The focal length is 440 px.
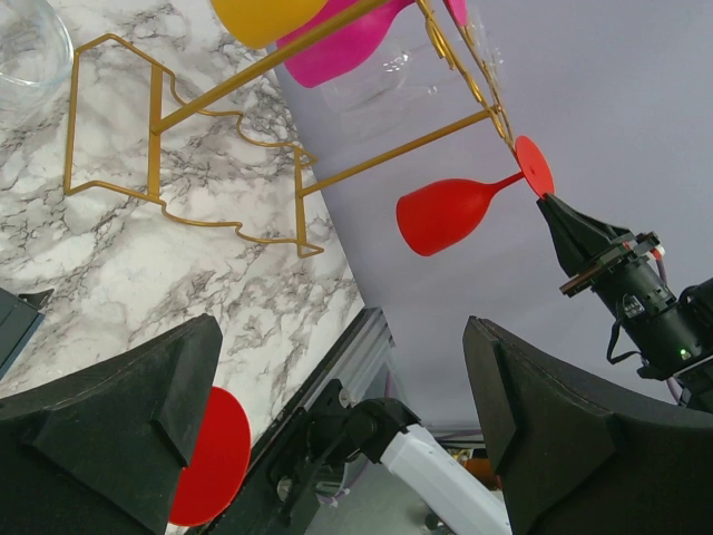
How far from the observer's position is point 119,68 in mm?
460

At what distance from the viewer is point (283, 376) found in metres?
0.603

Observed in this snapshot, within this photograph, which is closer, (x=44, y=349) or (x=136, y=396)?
(x=136, y=396)

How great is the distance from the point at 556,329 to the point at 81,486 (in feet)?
2.517

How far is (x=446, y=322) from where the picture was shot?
32.38 inches

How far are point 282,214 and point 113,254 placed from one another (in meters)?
0.280

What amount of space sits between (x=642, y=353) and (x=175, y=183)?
532 mm

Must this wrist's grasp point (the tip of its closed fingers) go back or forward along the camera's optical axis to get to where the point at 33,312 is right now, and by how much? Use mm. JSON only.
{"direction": "forward", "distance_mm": 166}

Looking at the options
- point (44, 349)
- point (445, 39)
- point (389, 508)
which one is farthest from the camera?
point (389, 508)

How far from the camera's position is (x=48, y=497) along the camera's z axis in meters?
0.070

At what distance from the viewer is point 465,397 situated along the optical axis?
2.873ft

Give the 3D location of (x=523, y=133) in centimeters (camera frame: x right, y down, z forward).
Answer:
(23.7, -20.3, 63.3)

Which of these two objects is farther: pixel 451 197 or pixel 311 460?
pixel 311 460

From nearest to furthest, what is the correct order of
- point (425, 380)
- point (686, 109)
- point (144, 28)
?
point (144, 28) < point (686, 109) < point (425, 380)

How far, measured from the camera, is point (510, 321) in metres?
0.768

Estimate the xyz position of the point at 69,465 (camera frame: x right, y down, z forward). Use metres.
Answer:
(-0.050, 0.033, 0.074)

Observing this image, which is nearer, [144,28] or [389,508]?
[144,28]

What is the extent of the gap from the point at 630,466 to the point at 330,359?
26.06 inches

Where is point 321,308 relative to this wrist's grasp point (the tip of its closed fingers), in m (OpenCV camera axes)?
(-0.056, 0.038, 0.560)

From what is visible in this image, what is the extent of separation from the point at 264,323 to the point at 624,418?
0.551 m

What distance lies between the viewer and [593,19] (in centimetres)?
54.4

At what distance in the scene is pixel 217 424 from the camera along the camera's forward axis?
312 mm

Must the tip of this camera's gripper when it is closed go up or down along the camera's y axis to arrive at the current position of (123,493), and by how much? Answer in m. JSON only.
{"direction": "down", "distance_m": 0.028}

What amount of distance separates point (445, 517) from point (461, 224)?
33.9 centimetres

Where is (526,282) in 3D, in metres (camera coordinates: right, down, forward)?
(0.277, 0.016, 0.726)

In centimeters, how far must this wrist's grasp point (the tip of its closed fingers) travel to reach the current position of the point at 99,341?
34.0

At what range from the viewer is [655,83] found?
0.547m
